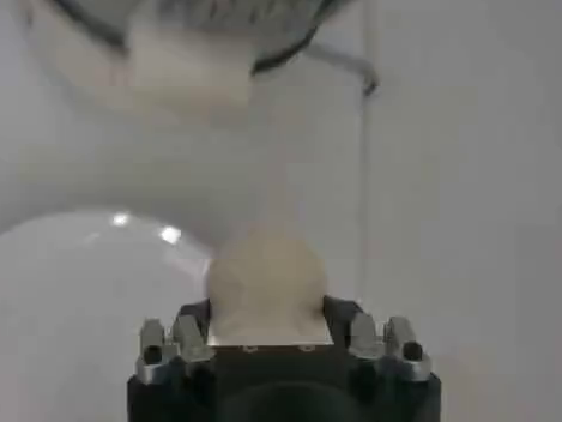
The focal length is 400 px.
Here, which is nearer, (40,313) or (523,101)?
(40,313)

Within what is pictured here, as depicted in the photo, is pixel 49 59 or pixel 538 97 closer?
pixel 49 59

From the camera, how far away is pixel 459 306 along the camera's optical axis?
1.751 ft

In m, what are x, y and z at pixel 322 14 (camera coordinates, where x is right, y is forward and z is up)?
(0.030, 0.295, 0.143)

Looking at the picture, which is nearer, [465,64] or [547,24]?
[465,64]

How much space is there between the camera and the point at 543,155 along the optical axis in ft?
2.111

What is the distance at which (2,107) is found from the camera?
14.35 inches

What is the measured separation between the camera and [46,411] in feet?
1.143

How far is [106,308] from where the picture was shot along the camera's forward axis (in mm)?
380

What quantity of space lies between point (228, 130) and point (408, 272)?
28.8cm

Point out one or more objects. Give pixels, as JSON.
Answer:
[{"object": "bun", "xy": [266, 277]}]

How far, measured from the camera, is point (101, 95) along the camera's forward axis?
37.3cm

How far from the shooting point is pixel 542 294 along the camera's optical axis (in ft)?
2.011

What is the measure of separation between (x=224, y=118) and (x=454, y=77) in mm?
339

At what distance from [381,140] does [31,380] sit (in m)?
0.474

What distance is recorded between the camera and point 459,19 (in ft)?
1.974

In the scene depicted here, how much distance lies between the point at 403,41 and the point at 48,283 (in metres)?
0.533

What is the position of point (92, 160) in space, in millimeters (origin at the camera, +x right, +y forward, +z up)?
(-195, 397, 53)
